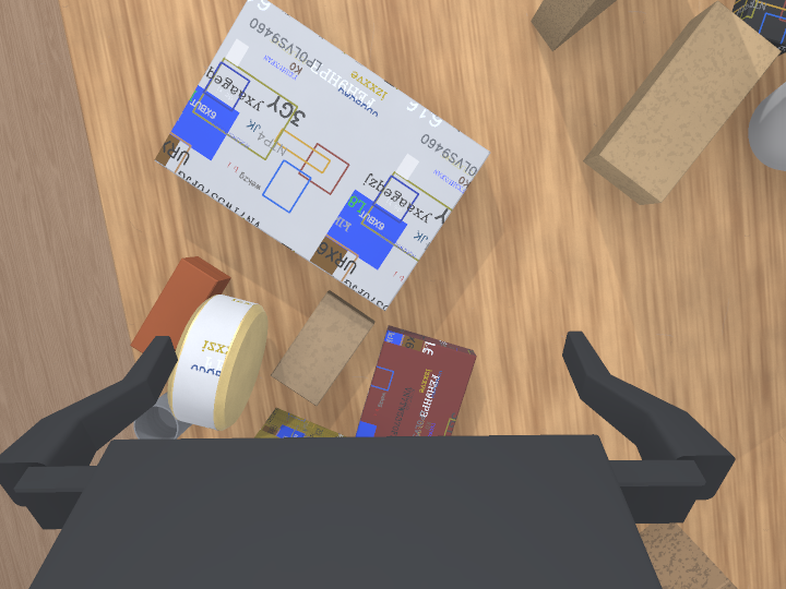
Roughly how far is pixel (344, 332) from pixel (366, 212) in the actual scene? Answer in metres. 0.087
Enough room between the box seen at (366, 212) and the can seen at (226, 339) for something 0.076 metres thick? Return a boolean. false
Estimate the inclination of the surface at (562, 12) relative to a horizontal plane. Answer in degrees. 90
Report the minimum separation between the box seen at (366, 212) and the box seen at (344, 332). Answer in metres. 0.014
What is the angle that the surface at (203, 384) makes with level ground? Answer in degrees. 2
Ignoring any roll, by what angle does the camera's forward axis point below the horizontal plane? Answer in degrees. 83
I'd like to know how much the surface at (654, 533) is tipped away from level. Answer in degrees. 90
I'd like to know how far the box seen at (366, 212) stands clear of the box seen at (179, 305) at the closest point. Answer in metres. 0.046
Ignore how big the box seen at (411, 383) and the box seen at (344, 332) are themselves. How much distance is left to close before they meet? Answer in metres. 0.010
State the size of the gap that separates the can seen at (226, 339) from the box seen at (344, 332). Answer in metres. 0.010
